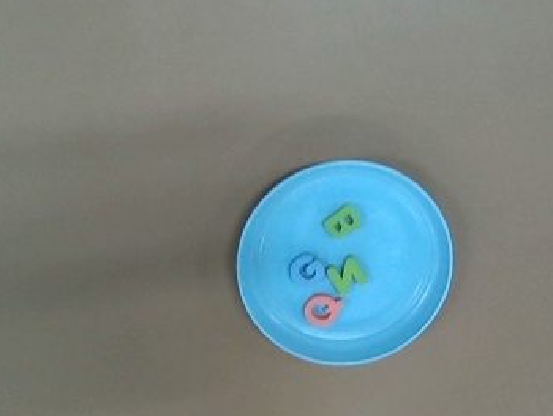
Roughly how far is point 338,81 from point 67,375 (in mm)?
380

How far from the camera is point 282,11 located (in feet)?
1.695

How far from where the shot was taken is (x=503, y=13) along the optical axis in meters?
0.511

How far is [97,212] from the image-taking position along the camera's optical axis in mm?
563

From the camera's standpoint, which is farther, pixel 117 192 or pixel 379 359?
pixel 379 359

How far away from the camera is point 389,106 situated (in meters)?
0.535

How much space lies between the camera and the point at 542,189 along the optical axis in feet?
1.802

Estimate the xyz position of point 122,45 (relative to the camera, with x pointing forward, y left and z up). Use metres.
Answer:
(0.526, 0.126, 0.134)

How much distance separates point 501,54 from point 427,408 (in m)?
0.355

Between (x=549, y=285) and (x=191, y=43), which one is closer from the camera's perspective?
(x=191, y=43)

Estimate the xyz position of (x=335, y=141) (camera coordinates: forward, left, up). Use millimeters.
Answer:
(544, -54, 58)

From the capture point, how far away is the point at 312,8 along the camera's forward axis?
1.690ft

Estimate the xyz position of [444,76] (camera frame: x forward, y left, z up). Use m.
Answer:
(0.526, -0.147, 0.114)

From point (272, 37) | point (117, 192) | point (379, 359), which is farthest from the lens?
point (379, 359)

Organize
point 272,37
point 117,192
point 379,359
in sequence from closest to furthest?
point 272,37
point 117,192
point 379,359

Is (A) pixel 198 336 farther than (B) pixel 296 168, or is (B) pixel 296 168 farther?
(A) pixel 198 336

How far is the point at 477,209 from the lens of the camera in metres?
0.556

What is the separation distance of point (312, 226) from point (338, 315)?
92 mm

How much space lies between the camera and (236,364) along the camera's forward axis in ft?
1.965

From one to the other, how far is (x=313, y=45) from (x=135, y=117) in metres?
0.165

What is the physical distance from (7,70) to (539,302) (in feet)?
1.725

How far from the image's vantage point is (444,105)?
0.533 meters

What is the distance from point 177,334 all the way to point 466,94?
0.348 metres
